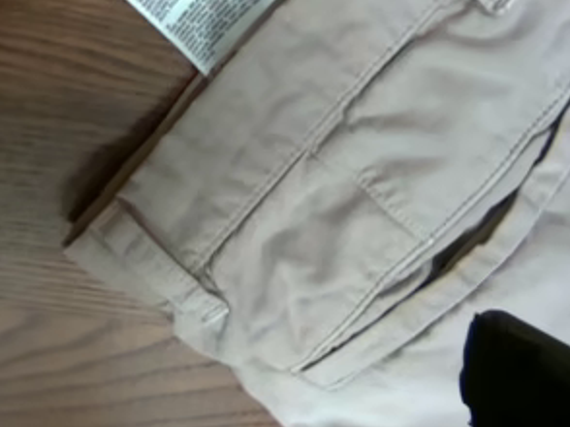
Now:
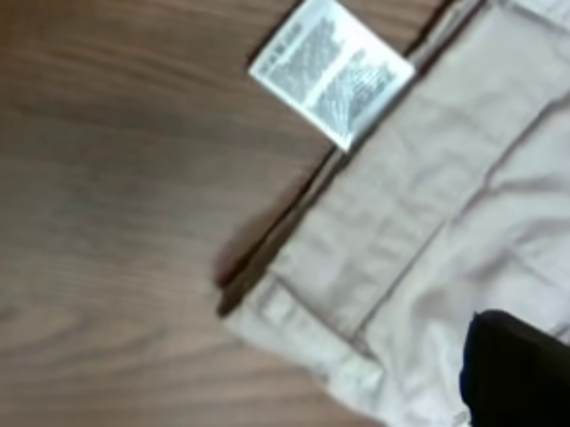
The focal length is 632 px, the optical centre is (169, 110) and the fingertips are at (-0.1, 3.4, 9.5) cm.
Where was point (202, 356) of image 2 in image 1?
[152, 348]
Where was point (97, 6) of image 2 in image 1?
out of view
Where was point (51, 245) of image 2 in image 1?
out of view
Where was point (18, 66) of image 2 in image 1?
out of view
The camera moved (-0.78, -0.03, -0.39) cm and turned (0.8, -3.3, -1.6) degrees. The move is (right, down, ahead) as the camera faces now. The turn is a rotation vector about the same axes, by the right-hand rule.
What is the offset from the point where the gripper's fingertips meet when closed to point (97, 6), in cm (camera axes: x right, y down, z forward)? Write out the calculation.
In image 1: out of view, so can't triangulate
Depth ≈ 20.9 cm
Right of the camera = (x − centre x) × depth / focal length = (97 − 169) × 20.9 / 632 = -2.4 cm
Down from the camera = (y − centre y) × depth / focal length = (6 − 110) × 20.9 / 632 = -3.4 cm
From the fingertips = (right, down, depth) − fingertips = (-2.4, -3.4, 20.9) − (-0.1, 3.4, 9.5) = (-2.3, -6.8, 11.4) cm
Is that point where the fingertips would close? no
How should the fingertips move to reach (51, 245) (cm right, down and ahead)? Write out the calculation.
In image 1: out of view, so can't triangulate
Depth ≈ 24.1 cm
Right of the camera = (x − centre x) × depth / focal length = (51 − 169) × 24.1 / 632 = -4.5 cm
Down from the camera = (y − centre y) × depth / focal length = (245 − 110) × 24.1 / 632 = 5.1 cm
From the fingertips = (right, down, depth) − fingertips = (-4.5, 5.1, 24.1) − (-0.1, 3.4, 9.5) = (-4.4, 1.7, 14.6) cm
Is that point where the fingertips would close? no
